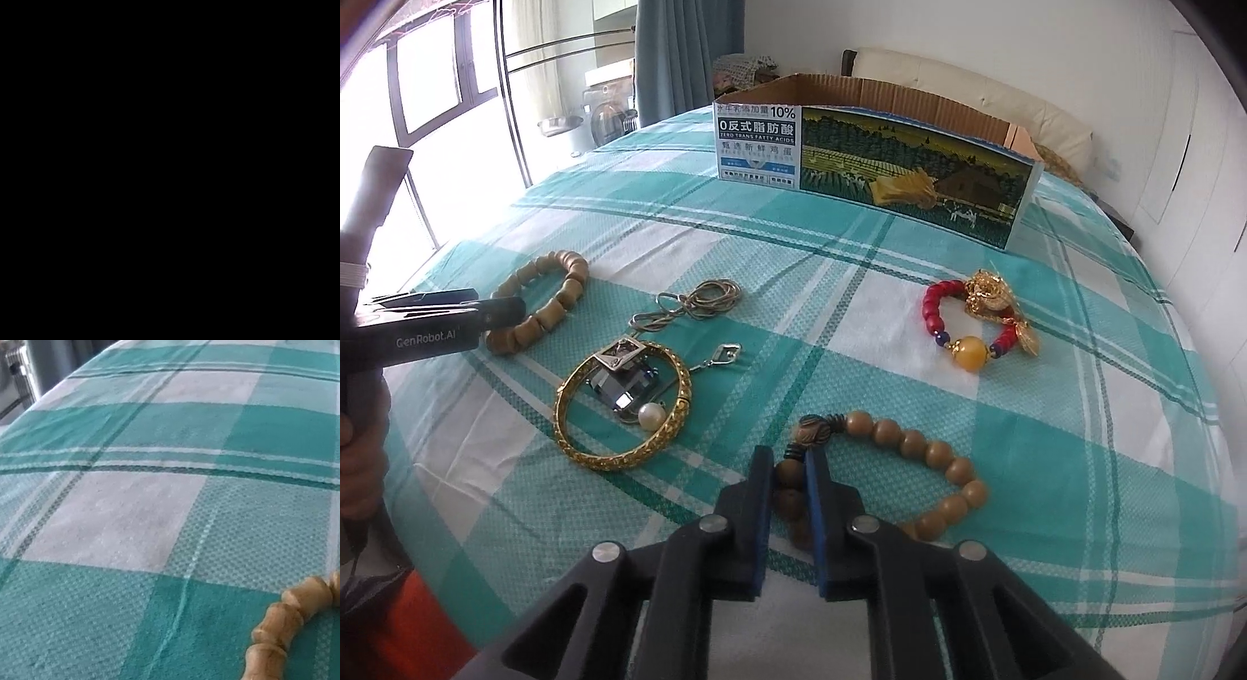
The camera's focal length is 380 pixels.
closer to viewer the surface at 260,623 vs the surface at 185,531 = surface at 260,623
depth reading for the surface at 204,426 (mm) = 261
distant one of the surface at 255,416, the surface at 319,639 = surface at 255,416
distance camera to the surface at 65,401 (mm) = 348
